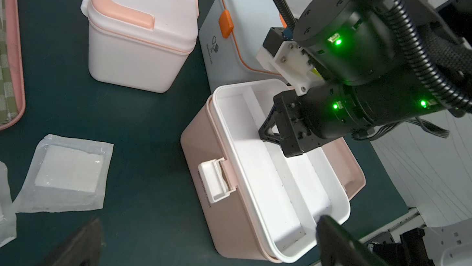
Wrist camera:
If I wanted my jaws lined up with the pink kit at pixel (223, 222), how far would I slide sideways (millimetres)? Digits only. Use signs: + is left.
-22
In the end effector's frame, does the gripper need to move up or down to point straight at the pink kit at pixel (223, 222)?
down
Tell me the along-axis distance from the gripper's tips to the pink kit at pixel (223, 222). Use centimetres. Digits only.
14.7
